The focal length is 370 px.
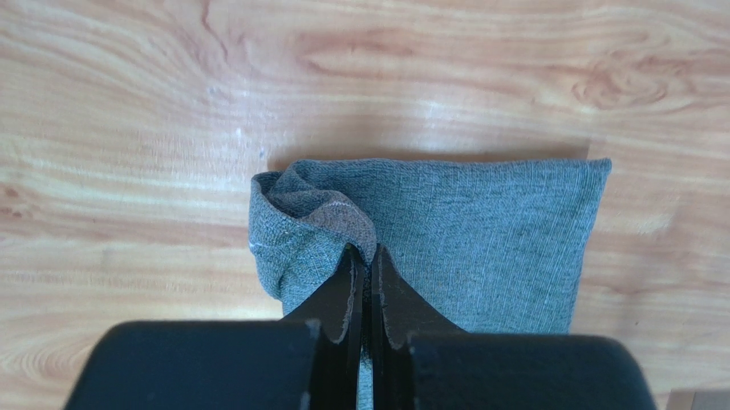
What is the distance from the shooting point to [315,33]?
15.9 cm

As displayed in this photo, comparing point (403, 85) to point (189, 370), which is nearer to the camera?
point (189, 370)

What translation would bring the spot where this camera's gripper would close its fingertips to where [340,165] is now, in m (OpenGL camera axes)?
(-0.013, 0.039, -0.027)

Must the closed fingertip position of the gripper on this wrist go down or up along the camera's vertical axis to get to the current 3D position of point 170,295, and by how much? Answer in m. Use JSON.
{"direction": "down", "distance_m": 0.030}

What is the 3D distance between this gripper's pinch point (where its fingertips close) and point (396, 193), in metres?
0.046

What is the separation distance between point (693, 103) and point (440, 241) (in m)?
0.141

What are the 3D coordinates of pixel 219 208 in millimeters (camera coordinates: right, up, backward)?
(-77, 0, -188)

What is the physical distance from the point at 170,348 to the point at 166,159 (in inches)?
6.67

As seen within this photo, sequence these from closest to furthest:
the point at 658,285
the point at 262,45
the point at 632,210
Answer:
the point at 262,45, the point at 632,210, the point at 658,285

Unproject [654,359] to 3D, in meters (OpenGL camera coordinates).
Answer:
(0.191, -0.101, -0.246)

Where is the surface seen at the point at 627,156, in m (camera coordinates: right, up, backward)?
(0.133, 0.027, -0.189)

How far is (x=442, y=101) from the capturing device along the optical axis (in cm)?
17.3

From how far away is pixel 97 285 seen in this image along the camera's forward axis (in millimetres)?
201

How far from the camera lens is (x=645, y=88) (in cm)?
17.6

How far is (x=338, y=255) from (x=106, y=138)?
0.416 ft

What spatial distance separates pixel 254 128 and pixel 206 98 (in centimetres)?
2.5

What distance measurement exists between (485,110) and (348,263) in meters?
0.105

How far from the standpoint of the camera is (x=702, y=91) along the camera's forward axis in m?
0.178

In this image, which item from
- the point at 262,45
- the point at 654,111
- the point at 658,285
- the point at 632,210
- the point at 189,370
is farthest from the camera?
the point at 658,285

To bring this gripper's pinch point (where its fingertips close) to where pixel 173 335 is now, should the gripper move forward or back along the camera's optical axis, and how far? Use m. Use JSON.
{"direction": "back", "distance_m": 0.117}

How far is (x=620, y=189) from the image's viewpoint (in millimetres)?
196

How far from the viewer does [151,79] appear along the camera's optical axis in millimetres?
162

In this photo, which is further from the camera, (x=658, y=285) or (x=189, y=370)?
(x=658, y=285)

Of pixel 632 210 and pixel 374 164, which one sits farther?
pixel 632 210

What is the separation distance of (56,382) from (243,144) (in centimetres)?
19.8

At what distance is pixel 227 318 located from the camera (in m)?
0.214

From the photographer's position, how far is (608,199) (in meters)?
0.198
